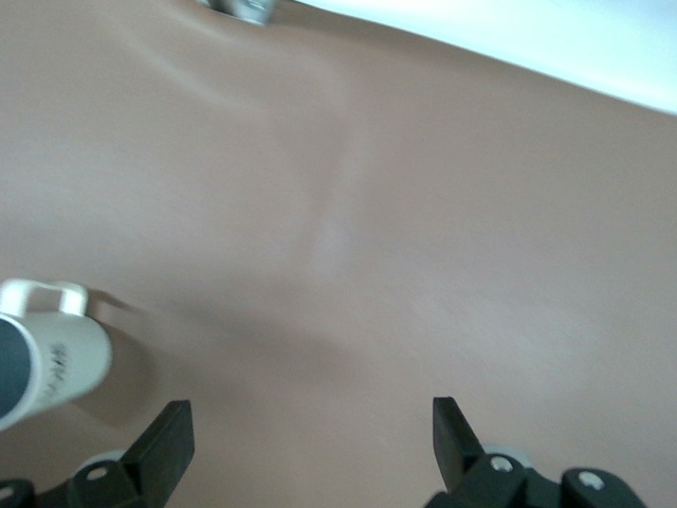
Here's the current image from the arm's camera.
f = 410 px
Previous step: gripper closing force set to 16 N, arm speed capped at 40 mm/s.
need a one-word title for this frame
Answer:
Mug
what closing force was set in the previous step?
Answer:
16 N
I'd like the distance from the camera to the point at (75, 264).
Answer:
394 millimetres
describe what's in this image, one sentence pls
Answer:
A white mug lies on its side at the left of a glossy beige surface, with two black gripper fingers at the bottom, a bright pale area at the top right and part of a silvery object at the top edge.
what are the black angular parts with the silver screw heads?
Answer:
They're the fingers of the gripper.
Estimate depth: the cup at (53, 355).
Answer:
302 millimetres
